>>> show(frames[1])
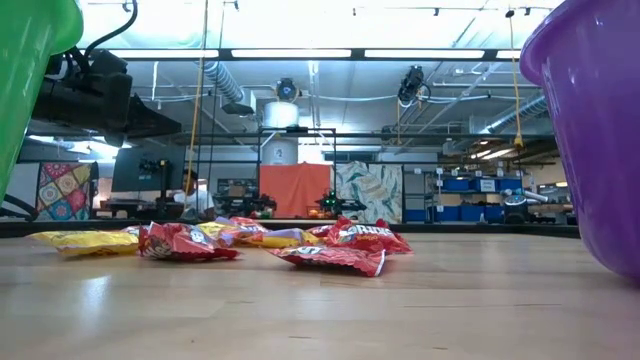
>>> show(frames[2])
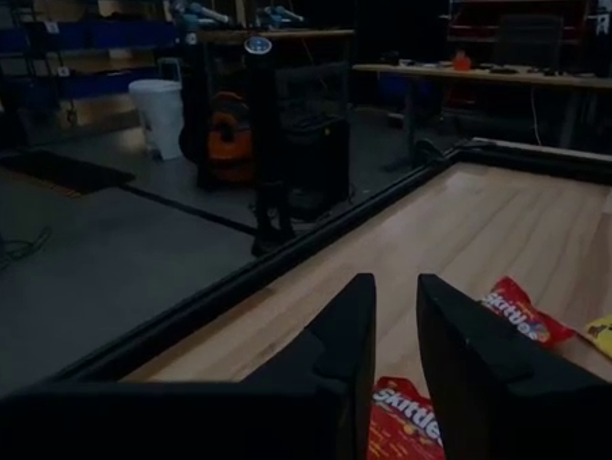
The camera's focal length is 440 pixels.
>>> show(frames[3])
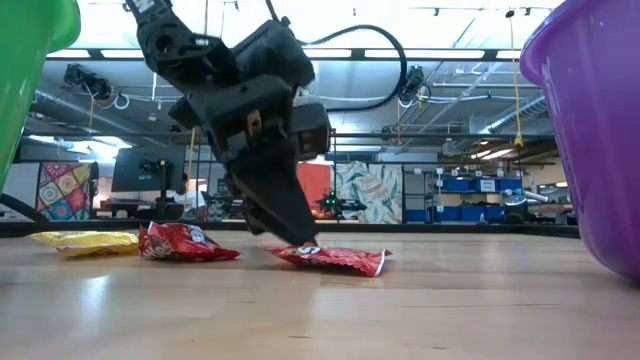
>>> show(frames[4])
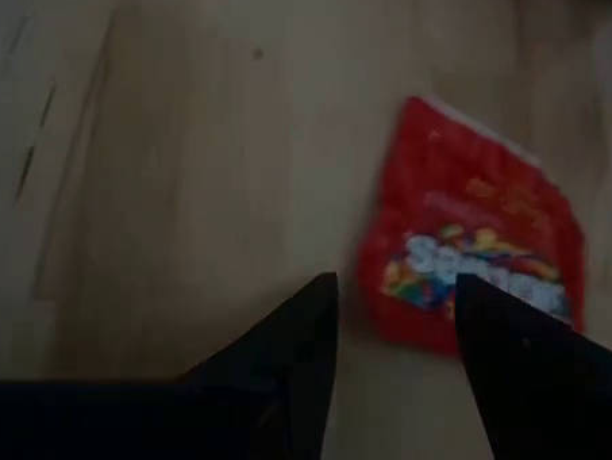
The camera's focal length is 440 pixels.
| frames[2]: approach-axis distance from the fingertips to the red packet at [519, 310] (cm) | 21.1 |
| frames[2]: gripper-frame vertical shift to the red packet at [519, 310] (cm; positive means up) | -13.3 |
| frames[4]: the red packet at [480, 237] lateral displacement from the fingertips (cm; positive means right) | 2.6 |
